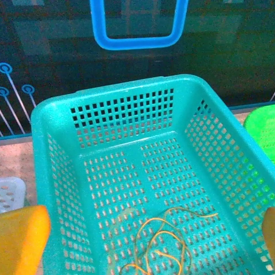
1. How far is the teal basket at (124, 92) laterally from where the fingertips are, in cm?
Maybe 4.8 cm to the left.
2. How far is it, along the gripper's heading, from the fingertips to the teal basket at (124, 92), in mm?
Estimated 261 mm.
